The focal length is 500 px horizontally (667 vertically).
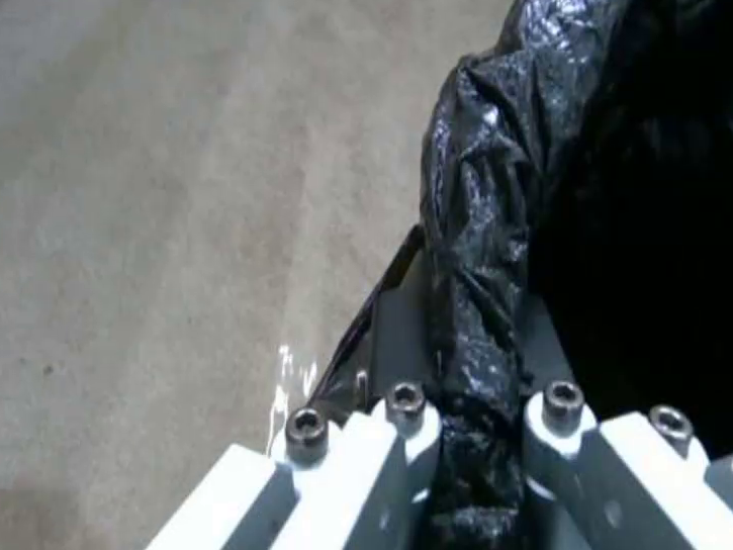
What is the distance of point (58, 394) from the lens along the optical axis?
1.507 feet

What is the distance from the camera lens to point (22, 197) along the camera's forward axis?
1.843 feet

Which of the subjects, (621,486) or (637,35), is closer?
(621,486)

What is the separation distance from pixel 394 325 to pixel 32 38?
79.3 centimetres

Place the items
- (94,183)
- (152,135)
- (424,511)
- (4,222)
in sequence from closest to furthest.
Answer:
(424,511), (4,222), (94,183), (152,135)

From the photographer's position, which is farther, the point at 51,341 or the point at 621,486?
the point at 51,341

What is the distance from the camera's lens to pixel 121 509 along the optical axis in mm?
424

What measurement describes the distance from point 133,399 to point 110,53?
0.451 m

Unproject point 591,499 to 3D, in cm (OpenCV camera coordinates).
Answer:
(3.7, 2.8, 7.8)

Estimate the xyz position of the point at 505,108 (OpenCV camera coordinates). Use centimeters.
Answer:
(3.3, -3.0, 11.6)

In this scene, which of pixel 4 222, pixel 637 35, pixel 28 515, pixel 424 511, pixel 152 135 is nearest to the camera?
pixel 424 511

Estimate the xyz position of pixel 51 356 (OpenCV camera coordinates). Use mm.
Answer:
(-288, 56, 476)

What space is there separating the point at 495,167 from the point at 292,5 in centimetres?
99.3

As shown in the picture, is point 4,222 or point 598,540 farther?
point 4,222

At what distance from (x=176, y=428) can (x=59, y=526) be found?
0.103m

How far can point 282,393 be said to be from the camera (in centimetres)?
52.4

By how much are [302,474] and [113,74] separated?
0.757 metres

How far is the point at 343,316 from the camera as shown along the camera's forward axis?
605 mm

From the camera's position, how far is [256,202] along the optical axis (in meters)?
0.668

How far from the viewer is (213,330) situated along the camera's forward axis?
1.780 ft

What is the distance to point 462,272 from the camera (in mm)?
101

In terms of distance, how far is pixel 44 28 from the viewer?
0.728 meters

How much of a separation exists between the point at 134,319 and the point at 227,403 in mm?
118
